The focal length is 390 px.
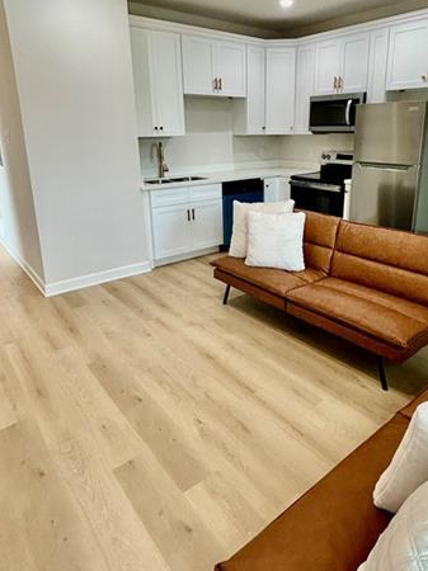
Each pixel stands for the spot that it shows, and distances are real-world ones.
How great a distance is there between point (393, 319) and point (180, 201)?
8.82 ft

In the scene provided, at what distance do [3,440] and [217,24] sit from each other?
4875 mm

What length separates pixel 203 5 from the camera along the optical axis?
3.97 m

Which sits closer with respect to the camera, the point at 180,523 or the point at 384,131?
the point at 180,523

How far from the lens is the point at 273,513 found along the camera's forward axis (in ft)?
5.50

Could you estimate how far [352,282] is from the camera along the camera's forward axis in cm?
269

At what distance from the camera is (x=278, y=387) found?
2.36 meters

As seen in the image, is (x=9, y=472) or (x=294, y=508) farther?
(x=9, y=472)

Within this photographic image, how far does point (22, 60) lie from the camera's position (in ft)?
9.99

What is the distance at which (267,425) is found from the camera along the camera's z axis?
6.90 ft

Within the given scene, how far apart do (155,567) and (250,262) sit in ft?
6.43

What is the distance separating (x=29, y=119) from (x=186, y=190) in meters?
1.59

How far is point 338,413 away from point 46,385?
1717 mm

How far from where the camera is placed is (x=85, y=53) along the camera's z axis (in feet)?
10.7

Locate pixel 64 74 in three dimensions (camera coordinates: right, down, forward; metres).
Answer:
(-1.26, -1.81, 3.23)

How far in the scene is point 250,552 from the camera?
1123mm

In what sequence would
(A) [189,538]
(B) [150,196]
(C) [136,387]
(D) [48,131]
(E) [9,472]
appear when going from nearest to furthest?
1. (A) [189,538]
2. (E) [9,472]
3. (C) [136,387]
4. (D) [48,131]
5. (B) [150,196]

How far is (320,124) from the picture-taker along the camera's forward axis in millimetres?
4379

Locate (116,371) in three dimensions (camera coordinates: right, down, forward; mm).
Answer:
(-597, 513, 2628)

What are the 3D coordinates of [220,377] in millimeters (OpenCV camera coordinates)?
(57, 542, 2491)

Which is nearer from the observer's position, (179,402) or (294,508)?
(294,508)

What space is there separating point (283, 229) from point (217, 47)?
2.72m

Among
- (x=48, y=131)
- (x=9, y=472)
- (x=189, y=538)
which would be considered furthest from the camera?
(x=48, y=131)
